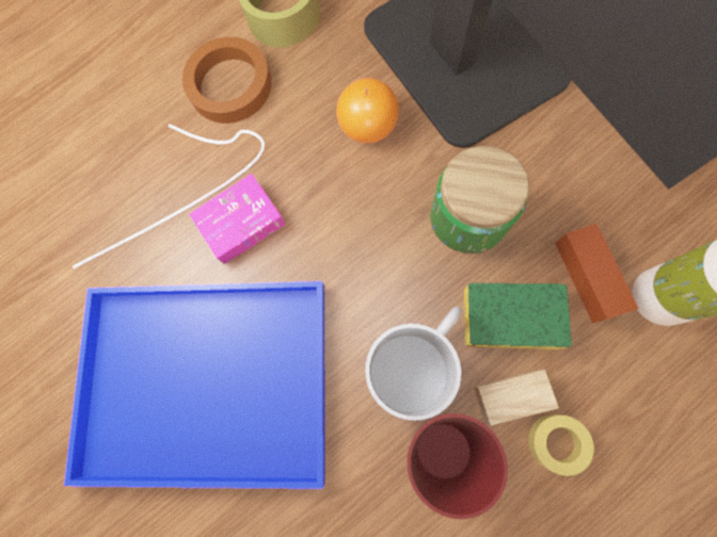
Compute the depth of the cup at (x=457, y=466) in camera coordinates. Round it. Say it as you would aloud.
Forty-seven centimetres
I want to know how far the box at (x=237, y=220) is from the camera. Round it. Say it as you would aloud.
Fifty-two centimetres
How far into the scene is point (x=122, y=456), counting from the camera? Round it. Say it as you would aloud.
Forty-nine centimetres
What depth does the camera see point (x=510, y=7) at? Round it. Say it as you would aloud.
Forty-six centimetres
